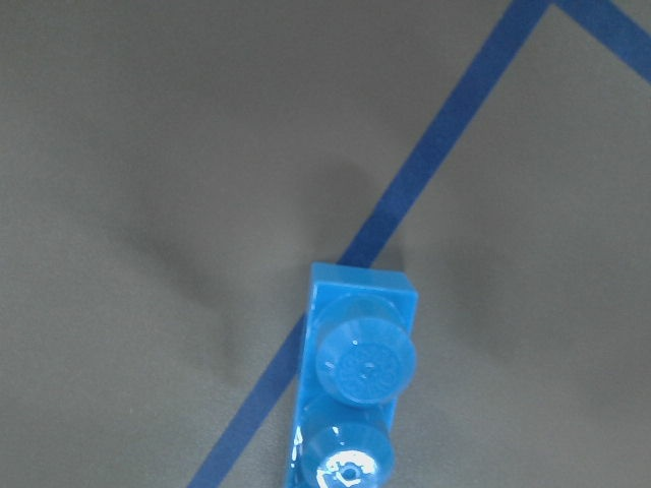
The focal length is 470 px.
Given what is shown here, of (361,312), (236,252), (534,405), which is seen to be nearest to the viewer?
(361,312)

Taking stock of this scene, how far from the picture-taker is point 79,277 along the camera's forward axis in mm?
152

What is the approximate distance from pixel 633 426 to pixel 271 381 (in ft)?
0.465

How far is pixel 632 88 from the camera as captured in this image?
146mm

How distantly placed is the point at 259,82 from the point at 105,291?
0.083 metres

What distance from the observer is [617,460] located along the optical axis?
7.37 inches

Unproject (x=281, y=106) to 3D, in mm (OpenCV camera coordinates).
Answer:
(-13, -42, 140)

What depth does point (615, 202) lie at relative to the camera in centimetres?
15.6

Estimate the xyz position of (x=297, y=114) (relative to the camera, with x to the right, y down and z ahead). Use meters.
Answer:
(-0.009, -0.040, 0.141)

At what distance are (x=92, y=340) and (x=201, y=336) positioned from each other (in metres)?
0.036

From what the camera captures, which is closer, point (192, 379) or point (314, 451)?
point (314, 451)

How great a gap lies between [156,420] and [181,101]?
11.1 centimetres

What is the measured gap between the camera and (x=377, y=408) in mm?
144

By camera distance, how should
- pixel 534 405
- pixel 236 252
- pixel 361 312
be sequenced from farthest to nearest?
1. pixel 534 405
2. pixel 236 252
3. pixel 361 312

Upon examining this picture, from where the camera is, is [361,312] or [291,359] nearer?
[361,312]

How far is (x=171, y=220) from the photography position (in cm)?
14.8

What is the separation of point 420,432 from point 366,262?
72mm

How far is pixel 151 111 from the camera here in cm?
13.8

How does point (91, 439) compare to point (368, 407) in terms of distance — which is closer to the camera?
point (368, 407)

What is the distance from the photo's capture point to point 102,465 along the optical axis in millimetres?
173

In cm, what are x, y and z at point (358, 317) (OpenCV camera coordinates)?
(0.9, 1.9, 12.8)

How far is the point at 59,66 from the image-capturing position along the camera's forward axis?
0.133 m

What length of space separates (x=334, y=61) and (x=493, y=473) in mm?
163
